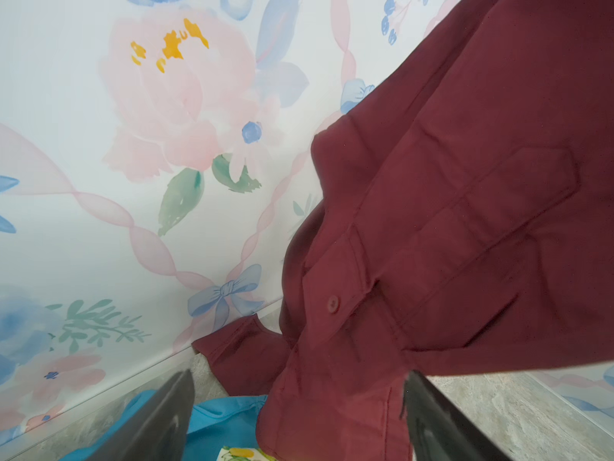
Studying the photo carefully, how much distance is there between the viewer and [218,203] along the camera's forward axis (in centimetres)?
36.1

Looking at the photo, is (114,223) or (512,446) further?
(512,446)

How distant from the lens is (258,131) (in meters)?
0.352

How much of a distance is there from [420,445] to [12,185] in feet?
1.084

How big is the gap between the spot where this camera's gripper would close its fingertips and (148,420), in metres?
0.047

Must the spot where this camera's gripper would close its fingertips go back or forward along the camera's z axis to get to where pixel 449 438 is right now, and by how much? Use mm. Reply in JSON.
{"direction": "back", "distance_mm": 27}

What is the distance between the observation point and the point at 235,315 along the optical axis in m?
0.500

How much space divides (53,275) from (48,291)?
0.063 ft

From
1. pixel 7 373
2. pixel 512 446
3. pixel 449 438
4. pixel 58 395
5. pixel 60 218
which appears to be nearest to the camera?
pixel 449 438

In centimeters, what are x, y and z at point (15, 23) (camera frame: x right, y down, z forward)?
(-20.7, -13.7, 17.8)

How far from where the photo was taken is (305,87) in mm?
371

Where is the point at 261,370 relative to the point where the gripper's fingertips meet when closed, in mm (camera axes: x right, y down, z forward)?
(-72, 161, 321)

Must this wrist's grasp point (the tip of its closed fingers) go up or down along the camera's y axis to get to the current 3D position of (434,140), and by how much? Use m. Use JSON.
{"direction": "up", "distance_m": 0.104}

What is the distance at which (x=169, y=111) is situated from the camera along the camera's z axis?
0.881 ft

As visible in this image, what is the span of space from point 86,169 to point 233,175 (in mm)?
161

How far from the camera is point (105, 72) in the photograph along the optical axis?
221mm

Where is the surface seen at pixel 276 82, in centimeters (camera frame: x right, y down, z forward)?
(-4.1, -17.9, 33.7)

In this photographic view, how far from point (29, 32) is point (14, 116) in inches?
2.34

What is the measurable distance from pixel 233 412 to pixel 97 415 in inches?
7.62

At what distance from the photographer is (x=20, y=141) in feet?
0.668

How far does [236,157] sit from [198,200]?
7.4cm

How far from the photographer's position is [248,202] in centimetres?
39.7

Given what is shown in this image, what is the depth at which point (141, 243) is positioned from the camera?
31.1cm

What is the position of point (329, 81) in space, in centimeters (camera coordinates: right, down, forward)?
(3.3, -21.1, 39.7)

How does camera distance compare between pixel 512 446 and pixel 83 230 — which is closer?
pixel 83 230

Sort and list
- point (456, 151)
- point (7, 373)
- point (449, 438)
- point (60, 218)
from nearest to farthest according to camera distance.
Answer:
1. point (449, 438)
2. point (456, 151)
3. point (60, 218)
4. point (7, 373)

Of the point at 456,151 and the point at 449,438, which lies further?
the point at 456,151
